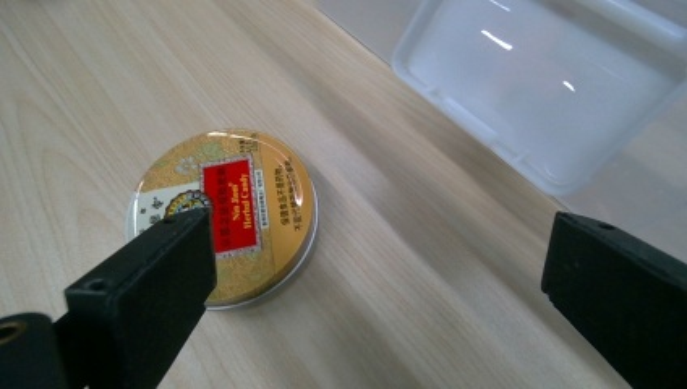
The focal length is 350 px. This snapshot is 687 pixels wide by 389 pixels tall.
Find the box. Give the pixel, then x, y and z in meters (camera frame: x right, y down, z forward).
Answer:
[543, 89], at (0.057, -0.030, 0.099)

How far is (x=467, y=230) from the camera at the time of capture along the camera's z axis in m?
0.15

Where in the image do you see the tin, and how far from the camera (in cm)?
[235,214], 12.8 cm

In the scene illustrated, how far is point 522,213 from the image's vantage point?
0.15 m

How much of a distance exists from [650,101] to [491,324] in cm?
8.8

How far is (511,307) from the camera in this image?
134 mm

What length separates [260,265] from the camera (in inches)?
4.70

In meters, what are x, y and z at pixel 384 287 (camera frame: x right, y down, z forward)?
(0.016, 0.037, 0.139)

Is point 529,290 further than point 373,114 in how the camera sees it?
No

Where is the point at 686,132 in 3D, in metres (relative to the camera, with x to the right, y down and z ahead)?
(0.161, -0.029, 0.164)

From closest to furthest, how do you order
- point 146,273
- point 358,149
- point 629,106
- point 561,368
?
point 146,273 → point 629,106 → point 561,368 → point 358,149

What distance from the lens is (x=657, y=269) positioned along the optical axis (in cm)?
6.1

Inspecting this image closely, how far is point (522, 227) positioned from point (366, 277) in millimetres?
69

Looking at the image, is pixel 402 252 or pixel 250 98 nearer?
pixel 402 252

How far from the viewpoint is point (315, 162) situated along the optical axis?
164 millimetres

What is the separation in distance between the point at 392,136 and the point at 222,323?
10.9cm

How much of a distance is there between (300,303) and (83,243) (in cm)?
9.8

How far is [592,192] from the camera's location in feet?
0.50

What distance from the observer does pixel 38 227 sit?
0.15 metres
